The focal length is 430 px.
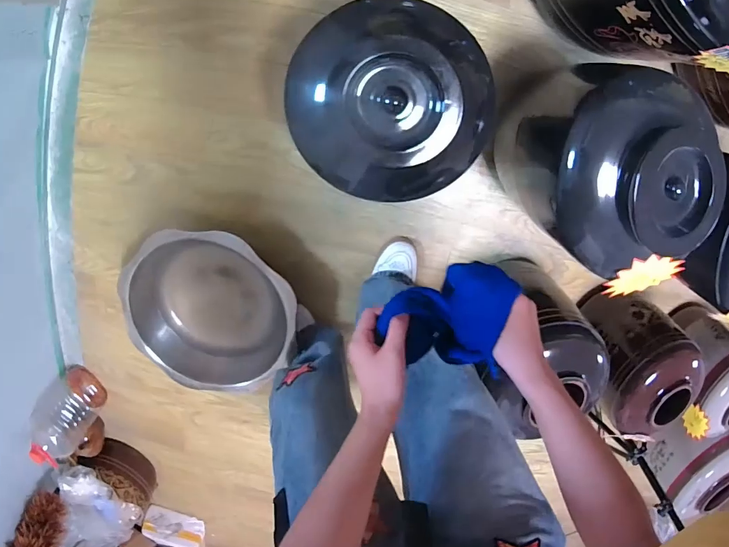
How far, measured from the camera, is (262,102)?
823 mm

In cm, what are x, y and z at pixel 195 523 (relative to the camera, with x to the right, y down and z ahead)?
(-62.9, 95.6, 133.6)

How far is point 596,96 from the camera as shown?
50.7cm

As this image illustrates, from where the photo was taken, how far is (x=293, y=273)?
968 mm

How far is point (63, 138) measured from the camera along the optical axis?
769mm

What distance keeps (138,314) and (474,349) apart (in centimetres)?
79.8

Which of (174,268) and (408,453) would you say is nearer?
(408,453)

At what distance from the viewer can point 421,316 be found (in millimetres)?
463

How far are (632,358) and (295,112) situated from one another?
2.659 ft

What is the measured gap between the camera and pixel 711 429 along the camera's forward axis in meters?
0.779

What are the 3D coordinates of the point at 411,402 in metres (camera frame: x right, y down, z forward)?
(0.068, 0.187, 0.603)

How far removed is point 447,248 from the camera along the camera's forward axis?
3.069 feet

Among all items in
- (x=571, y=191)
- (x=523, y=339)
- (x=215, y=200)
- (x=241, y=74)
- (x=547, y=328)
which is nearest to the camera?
(x=523, y=339)

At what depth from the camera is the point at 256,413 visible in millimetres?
1045

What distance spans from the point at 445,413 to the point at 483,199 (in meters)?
0.496

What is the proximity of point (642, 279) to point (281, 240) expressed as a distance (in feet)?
2.372

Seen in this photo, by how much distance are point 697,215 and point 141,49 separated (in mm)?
1054

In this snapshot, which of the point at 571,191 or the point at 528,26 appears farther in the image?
the point at 528,26

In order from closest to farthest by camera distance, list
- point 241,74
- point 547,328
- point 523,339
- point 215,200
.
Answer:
point 523,339
point 547,328
point 241,74
point 215,200

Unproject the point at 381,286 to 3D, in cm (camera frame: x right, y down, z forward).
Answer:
(3.4, 2.8, 88.6)

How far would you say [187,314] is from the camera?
3.087 ft

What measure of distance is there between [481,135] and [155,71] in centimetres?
67.4
